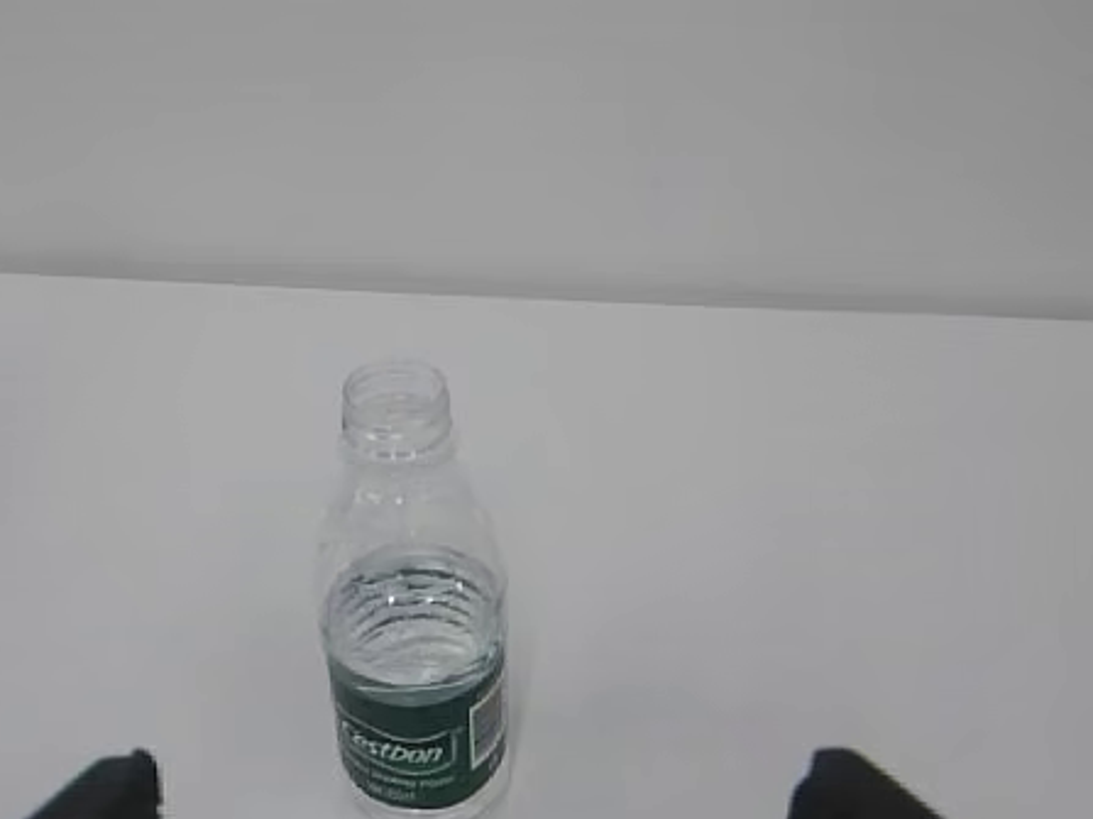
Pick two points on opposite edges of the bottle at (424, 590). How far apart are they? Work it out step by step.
Physical span ≈ 5.7 cm
Opposite edges: (319, 590), (507, 590)
Span in pixels = 507 - 319 = 188 px
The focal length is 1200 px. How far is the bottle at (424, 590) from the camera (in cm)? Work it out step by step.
Depth = focal length × physical span / span in pixels = 1200 × 5.7 / 188 = 36.4 cm
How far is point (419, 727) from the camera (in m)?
0.365
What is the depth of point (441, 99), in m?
0.630
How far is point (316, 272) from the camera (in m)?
0.711
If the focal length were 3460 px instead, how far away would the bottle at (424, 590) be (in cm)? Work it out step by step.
Depth = focal length × physical span / span in pixels = 3460 × 5.7 / 188 = 104.9 cm
